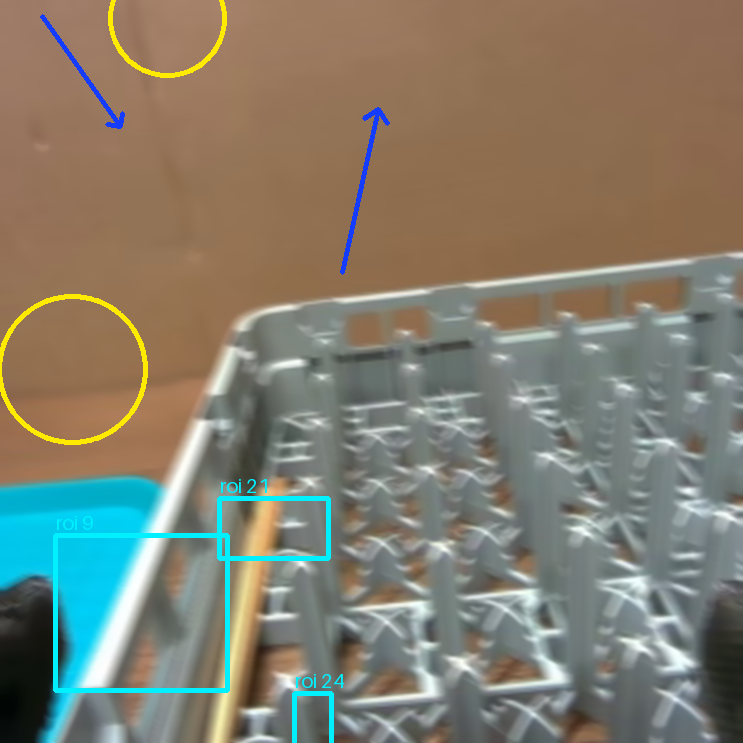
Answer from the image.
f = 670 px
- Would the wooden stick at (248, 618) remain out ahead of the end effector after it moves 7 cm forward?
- yep
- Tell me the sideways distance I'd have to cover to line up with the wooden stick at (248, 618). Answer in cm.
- 6.3 cm to the left
